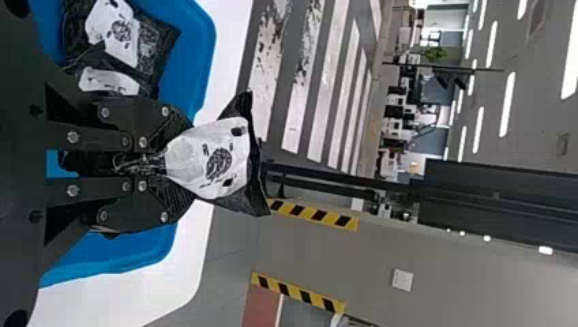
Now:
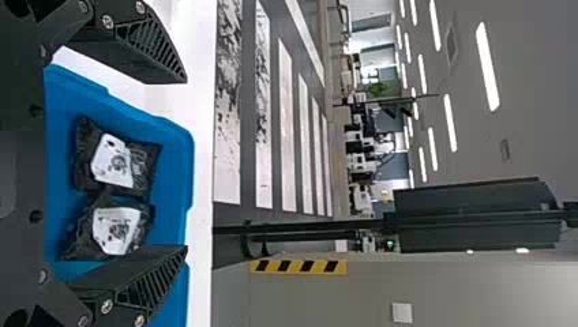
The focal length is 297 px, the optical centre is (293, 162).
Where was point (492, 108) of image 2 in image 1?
[564, 95]
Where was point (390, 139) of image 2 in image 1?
[434, 111]
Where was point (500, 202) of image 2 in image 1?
[545, 195]
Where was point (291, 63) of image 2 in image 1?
[347, 4]
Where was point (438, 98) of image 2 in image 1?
[501, 75]
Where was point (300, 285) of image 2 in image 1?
[309, 232]
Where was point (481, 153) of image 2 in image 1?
[533, 144]
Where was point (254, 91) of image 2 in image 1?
[302, 28]
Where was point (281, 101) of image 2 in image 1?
[328, 45]
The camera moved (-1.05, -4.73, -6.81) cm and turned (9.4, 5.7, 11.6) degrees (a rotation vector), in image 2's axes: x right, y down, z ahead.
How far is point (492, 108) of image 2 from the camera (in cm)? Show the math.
Same point in image 1: (564, 95)
Lens distortion: small
With the camera's turn undone = (564, 95) rotated by (-9.4, -5.7, -11.6) degrees = (495, 103)
Disparity in y = 103 - 108 = -5 px, too small to triangulate
Depth ~ 408.9 cm
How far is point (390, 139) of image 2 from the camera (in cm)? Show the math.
Same point in image 1: (434, 111)
Lens distortion: small
With the camera's turn undone = (434, 111) rotated by (-9.4, -5.7, -11.6) degrees = (390, 138)
Disparity in y = 138 - 139 = -1 px, too small to triangulate
Depth ~ 971.1 cm
